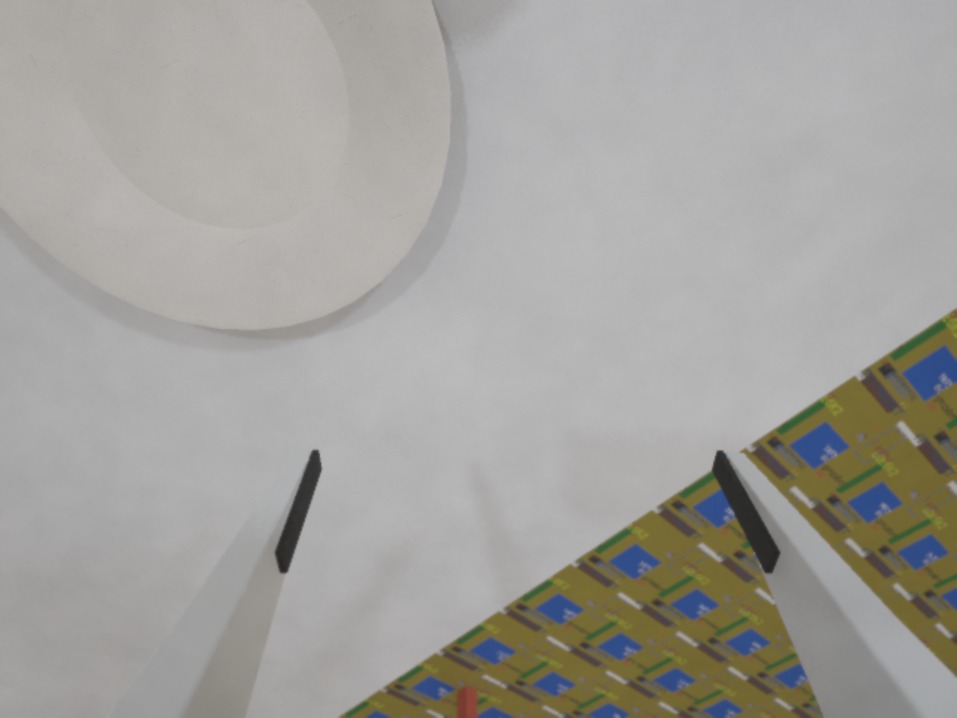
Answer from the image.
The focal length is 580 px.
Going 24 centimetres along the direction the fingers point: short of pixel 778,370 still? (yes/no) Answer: No.
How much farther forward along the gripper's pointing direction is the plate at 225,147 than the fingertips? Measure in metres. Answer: 0.126 metres.
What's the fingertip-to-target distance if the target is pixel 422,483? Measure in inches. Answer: 7.5 inches.
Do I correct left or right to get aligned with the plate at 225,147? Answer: Left.
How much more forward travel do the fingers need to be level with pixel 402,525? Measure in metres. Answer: 0.133 metres.
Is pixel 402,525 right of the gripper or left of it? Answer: Left.
